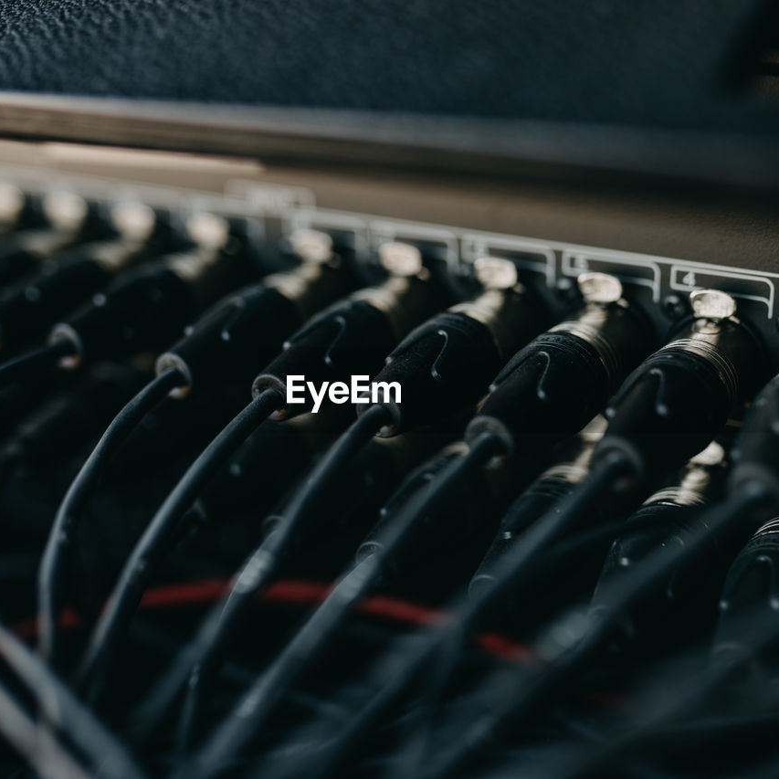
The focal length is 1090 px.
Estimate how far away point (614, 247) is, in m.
0.27
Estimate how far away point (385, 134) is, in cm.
20.7
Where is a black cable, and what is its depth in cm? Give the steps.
Pixel: (333, 615)
Endpoints: (190, 775), (488, 436)
Apparent size = √((488 - 190)² + (775 - 436)²) = 451 px
Real size ≈ 9.0 cm
Distance from the camera = focal length × real size / apparent size = 1090 × 9.0 / 451 = 21.8 cm
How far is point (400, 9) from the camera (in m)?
0.23
